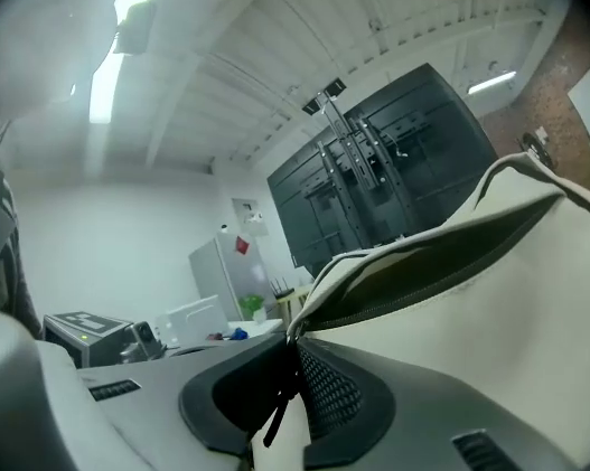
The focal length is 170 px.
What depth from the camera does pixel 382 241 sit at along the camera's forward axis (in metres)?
0.712

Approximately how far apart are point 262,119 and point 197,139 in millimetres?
907

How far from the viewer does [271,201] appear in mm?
2878

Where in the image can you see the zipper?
[440,279]

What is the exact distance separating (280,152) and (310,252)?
2.504 metres

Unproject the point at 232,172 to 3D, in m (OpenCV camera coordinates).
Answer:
(-0.981, -0.999, 2.515)

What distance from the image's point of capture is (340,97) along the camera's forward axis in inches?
81.06

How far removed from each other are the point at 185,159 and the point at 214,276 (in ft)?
6.027

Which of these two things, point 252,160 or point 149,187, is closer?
point 149,187

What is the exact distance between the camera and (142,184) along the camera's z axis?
1579mm

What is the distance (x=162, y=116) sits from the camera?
125.1cm

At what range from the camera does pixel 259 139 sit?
2.432 m

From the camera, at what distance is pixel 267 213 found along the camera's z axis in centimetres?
270.6

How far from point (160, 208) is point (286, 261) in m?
1.853

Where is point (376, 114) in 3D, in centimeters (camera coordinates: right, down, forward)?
(39.4, -59.5, 69.2)

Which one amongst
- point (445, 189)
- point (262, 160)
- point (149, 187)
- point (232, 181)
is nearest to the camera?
point (445, 189)

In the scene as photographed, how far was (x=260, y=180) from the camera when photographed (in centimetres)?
289.6
